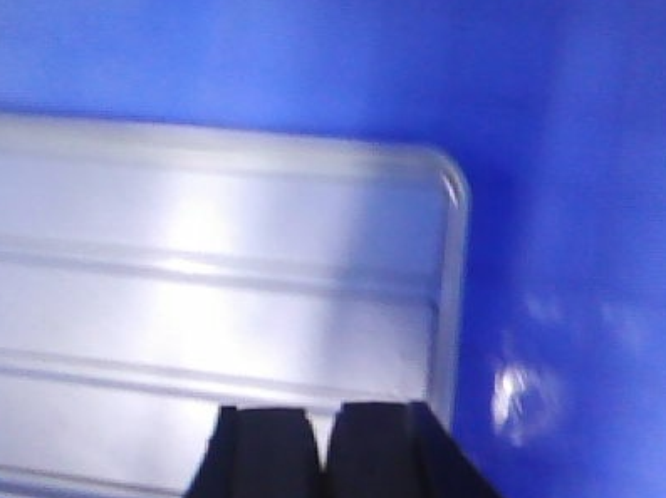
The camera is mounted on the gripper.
Question: How far does the surface at (x=176, y=238) lie from the point of view of this shot?
Answer: ~306 millimetres.

Question: Let me know the depth of the tray seen at (x=155, y=306).
Answer: ~307 millimetres.

Question: How far is the surface at (x=433, y=171) from where the picture was taken?
Answer: ~296 millimetres.

Question: Give me the depth of the surface at (x=532, y=312).
Answer: ~291 millimetres.

Question: Depth reading at the surface at (x=656, y=56)?
Answer: ~293 millimetres.

Question: Say the depth of the surface at (x=413, y=124).
Answer: ~299 millimetres.

Question: Please determine how far apart the surface at (x=656, y=56) and the tray seen at (x=155, y=306) are.
Answer: ~200 millimetres.

